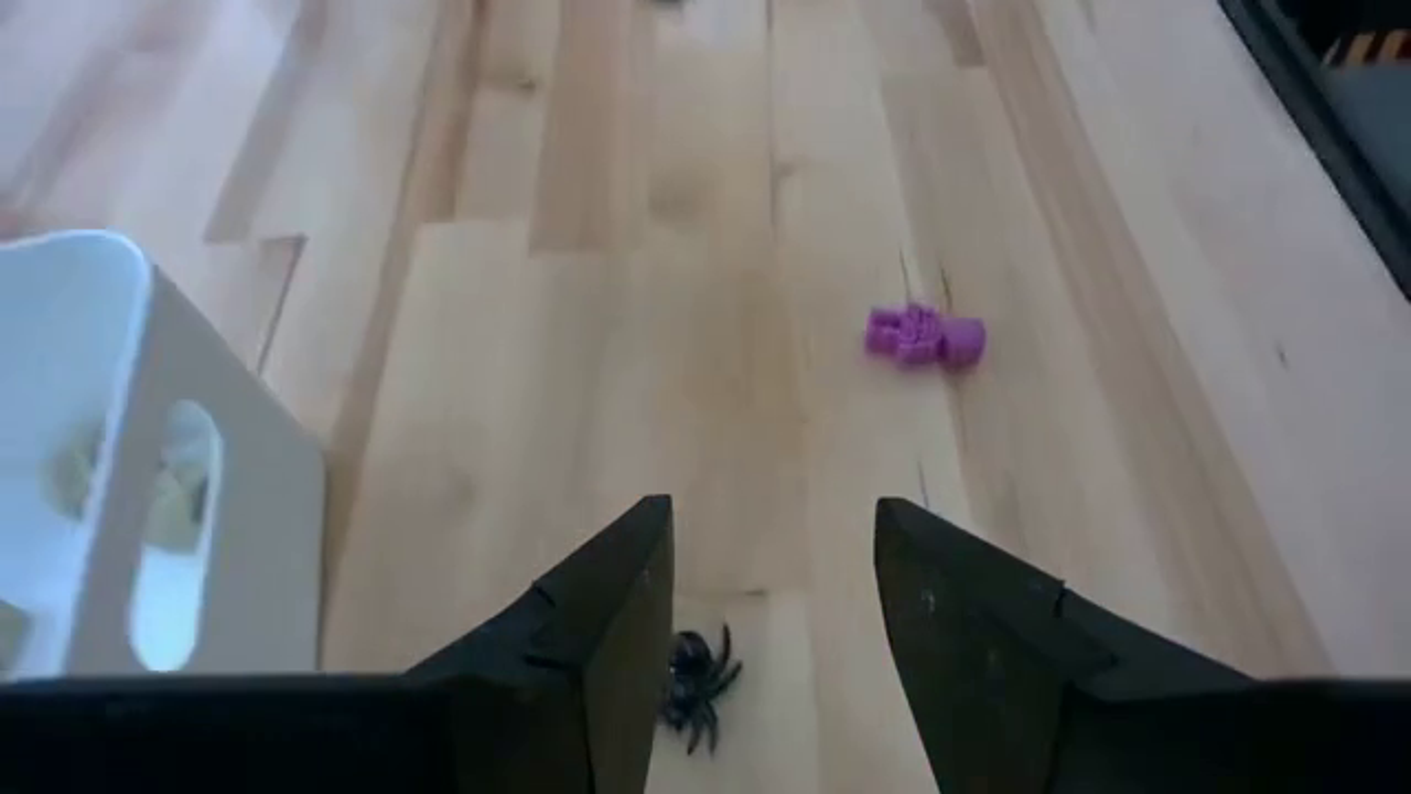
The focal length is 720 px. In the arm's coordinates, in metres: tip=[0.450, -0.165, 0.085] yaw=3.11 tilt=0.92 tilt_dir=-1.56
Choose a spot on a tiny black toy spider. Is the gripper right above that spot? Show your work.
Tiny black toy spider: pixel (702, 673)
Spot straight below the gripper: (773, 657)
Error right in the image ≈ -0.018 m
Error up in the image ≈ -0.004 m
Image right, in the arm's axes = (cos(yaw), sin(yaw)) = (cos(3.11), sin(3.11)) = (-1.000, 0.032)
Image up, in the arm's axes = (-sin(yaw), cos(yaw)) = (-0.032, -1.000)
Move = error right · image right + error up · image up = -0.018 · (-1.000, 0.032) + (-0.004) · (-0.032, -1.000) = (0.018, 0.003) m
Goal = tip + move = (0.450, -0.165) + (0.018, 0.003) = (0.468, -0.162) m
Length of the move = √(0.018² + 0.003²) = 0.018 m
Lined up (within 0.02 m)? 0.018 < 0.02, so yes
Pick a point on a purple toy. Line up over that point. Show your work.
Purple toy: pixel (922, 338)
Spot straight below the gripper: (773, 657)
Error right in the image ≈ 0.046 m
Error up in the image ≈ 0.087 m
Image right, in the arm's axes = (cos(yaw), sin(yaw)) = (cos(3.11), sin(3.11)) = (-1.000, 0.032)
Image up, in the arm's axes = (-sin(yaw), cos(yaw)) = (-0.032, -1.000)
Move = error right · image right + error up · image up = 0.046 · (-1.000, 0.032) + 0.087 · (-0.032, -1.000) = (-0.049, -0.086) m
Goal = tip + move = (0.450, -0.165) + (-0.049, -0.086) = (0.401, -0.251) m
Length of the move = √((-0.049)² + (-0.086)²) = 0.099 m
Lined up before moving (within 0.02 m)? 0.099 ≥ 0.02, so no
